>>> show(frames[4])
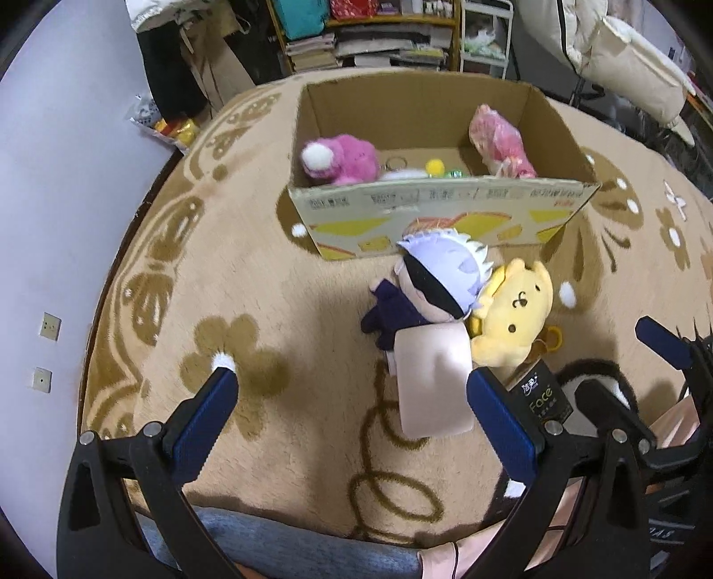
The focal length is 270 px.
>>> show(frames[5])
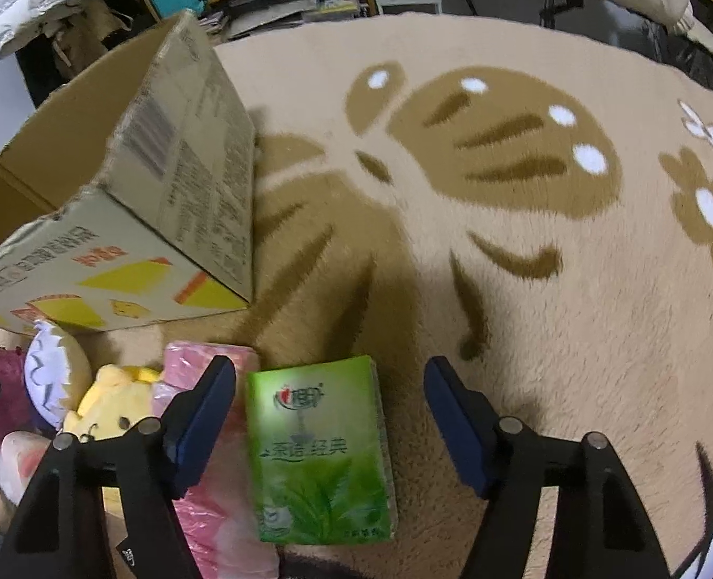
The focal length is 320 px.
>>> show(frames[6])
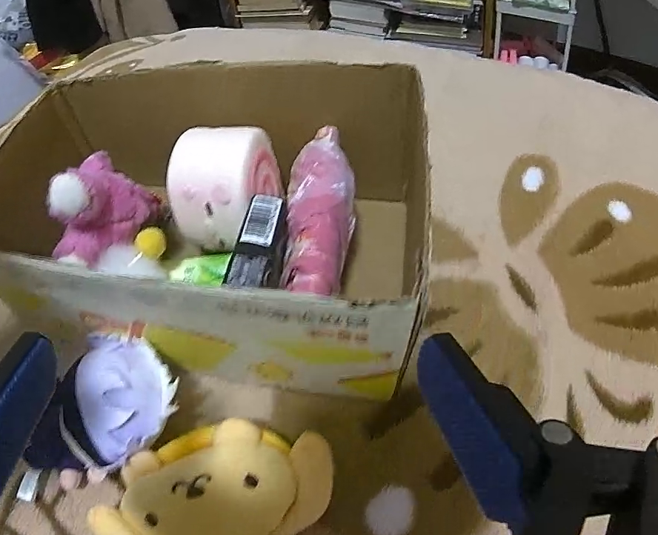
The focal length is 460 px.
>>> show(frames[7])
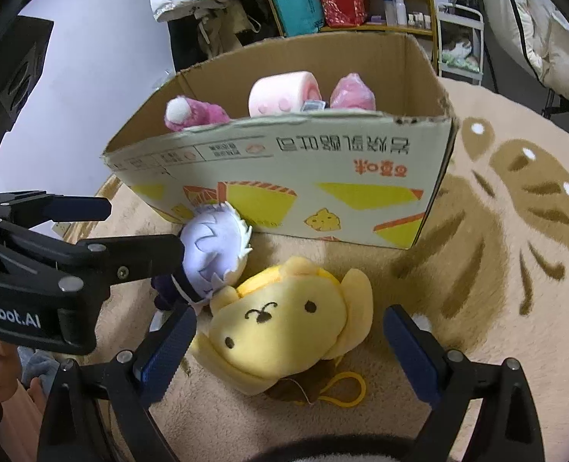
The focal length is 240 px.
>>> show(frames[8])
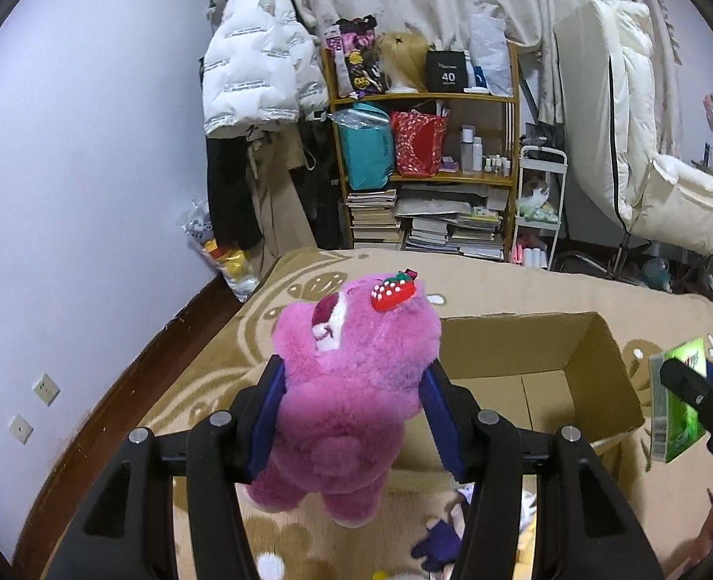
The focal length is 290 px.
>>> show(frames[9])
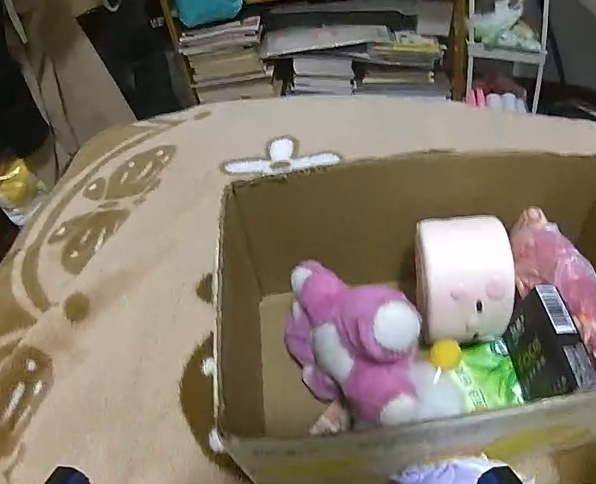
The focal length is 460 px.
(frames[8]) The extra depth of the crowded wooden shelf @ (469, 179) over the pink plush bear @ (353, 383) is 90 cm.
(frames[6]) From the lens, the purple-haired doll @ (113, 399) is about 19 cm away.
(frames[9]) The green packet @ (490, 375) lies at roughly 24 cm from the camera.
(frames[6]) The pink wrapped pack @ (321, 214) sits 22 cm from the camera.
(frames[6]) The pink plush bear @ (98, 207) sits 21 cm from the camera.
